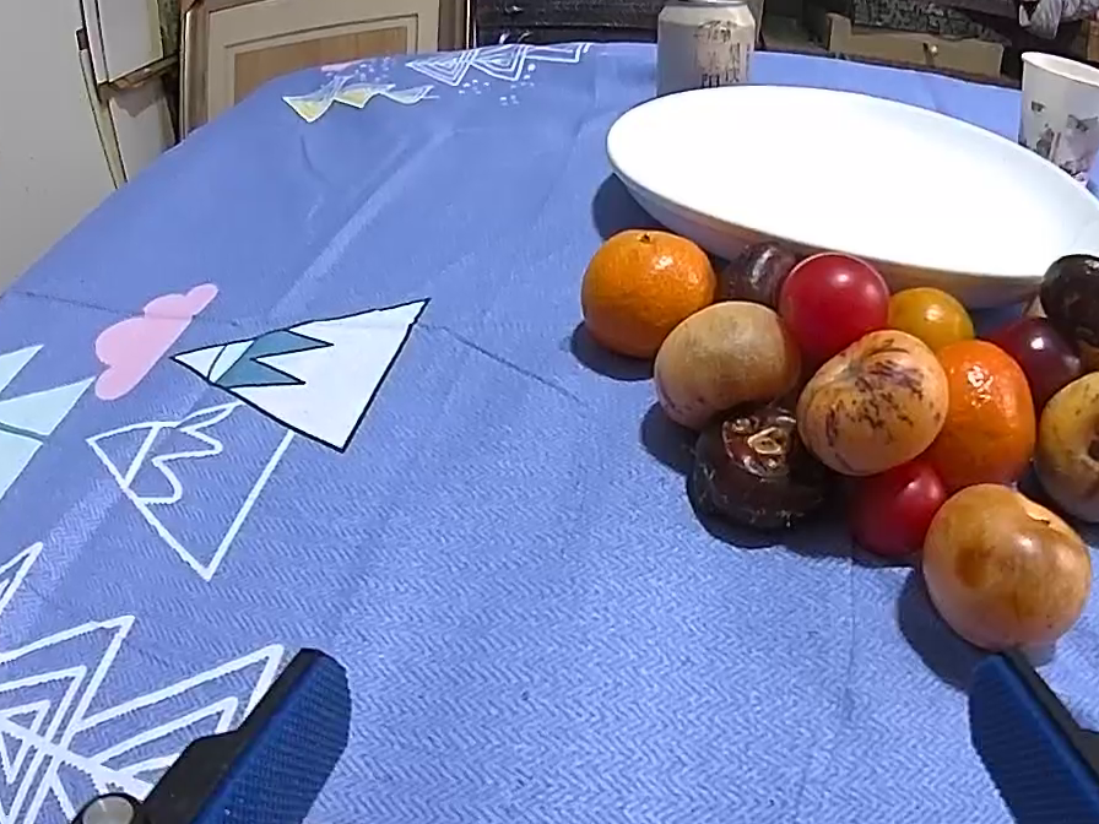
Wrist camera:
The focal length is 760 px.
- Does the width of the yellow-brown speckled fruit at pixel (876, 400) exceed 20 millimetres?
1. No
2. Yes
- 2. Yes
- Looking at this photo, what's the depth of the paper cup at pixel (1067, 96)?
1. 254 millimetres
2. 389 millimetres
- 2. 389 millimetres
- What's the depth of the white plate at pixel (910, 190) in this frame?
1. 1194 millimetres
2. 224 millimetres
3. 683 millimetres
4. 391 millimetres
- 4. 391 millimetres
